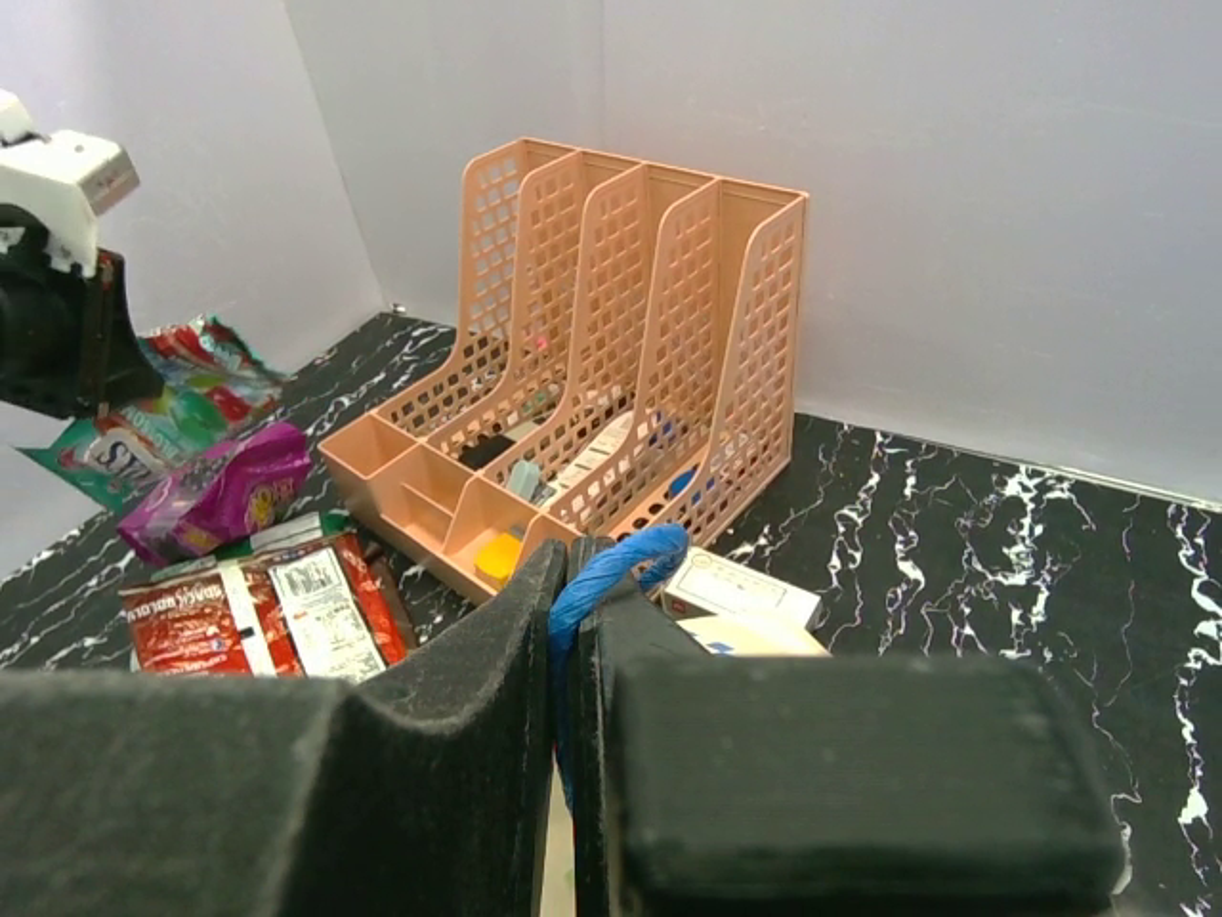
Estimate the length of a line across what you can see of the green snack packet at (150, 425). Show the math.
Actual size ≈ 13.9 cm
Endpoints: (81, 488), (242, 342)
Size in the image = √((242 - 81)² + (488 - 342)²) = 217 px
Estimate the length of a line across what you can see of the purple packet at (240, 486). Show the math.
Actual size ≈ 17.9 cm
Endpoints: (124, 540), (308, 455)
Size in the image = √((308 - 124)² + (540 - 455)²) = 203 px
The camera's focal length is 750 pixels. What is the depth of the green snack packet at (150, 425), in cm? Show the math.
Distance = focal length × actual size / size in the image = 750 × 13.9 / 217 = 48.0 cm
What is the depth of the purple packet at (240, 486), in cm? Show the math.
Distance = focal length × actual size / size in the image = 750 × 17.9 / 203 = 66.1 cm
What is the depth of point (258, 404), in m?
0.536
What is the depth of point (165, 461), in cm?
50.2
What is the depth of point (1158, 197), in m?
0.565
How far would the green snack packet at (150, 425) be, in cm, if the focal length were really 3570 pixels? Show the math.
Distance = focal length × actual size / size in the image = 3570 × 13.9 / 217 = 228.7 cm
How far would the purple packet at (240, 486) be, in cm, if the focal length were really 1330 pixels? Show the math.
Distance = focal length × actual size / size in the image = 1330 × 17.9 / 203 = 117.3 cm
